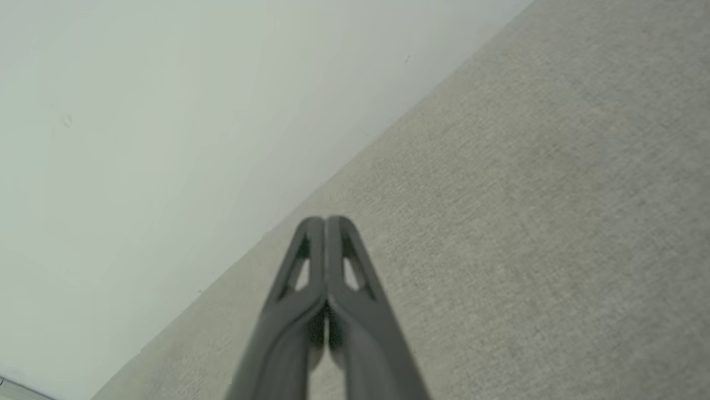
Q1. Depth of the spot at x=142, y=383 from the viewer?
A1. 19.3 inches

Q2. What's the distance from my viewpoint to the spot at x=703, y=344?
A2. 6.1 inches

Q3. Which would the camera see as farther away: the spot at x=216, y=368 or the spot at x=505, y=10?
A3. the spot at x=505, y=10

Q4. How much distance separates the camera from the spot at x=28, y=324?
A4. 31.4 inches

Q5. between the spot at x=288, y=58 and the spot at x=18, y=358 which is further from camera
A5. the spot at x=18, y=358

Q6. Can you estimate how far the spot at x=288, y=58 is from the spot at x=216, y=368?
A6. 14.9 inches

